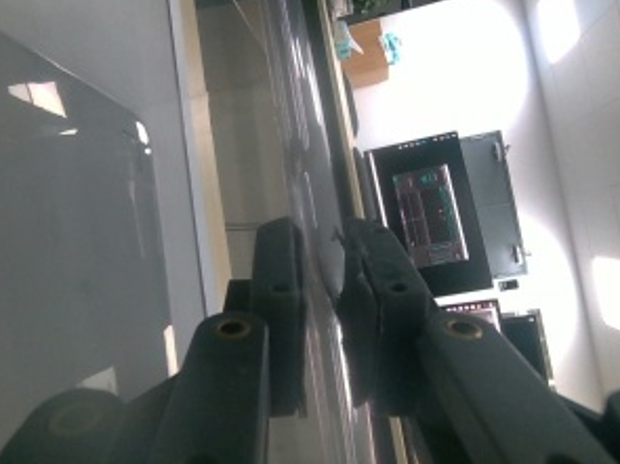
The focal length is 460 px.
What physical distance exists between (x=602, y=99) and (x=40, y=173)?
389.6 cm

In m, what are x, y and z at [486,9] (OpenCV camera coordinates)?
(1.526, -1.939, 4.037)

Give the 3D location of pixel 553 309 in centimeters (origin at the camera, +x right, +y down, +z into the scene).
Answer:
(205.2, 65.7, 399.3)

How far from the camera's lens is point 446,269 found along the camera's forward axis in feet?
5.616

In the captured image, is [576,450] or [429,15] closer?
[576,450]

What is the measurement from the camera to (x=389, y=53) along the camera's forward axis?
3.961m

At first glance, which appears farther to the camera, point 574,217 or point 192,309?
point 574,217

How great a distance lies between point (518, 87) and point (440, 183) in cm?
281.0

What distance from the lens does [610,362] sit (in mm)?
3756

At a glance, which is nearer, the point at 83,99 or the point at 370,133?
the point at 83,99

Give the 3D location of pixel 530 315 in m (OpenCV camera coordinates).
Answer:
(1.812, 0.694, 3.888)

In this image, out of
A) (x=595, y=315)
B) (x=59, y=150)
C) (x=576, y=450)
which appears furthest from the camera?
(x=595, y=315)

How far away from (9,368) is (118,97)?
0.571 feet

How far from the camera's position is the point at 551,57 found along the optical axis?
3.829 meters

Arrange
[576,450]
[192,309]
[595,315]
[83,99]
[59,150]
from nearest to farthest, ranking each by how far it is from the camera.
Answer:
[576,450]
[59,150]
[83,99]
[192,309]
[595,315]

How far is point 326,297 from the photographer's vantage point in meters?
0.092

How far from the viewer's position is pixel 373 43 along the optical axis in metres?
3.816

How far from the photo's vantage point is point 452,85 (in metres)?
4.054

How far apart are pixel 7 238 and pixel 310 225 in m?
0.144

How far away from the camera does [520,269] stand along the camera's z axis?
4.045 metres

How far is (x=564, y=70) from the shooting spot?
12.103 feet

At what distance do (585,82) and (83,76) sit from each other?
3980mm

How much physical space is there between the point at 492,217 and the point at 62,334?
167.00 inches
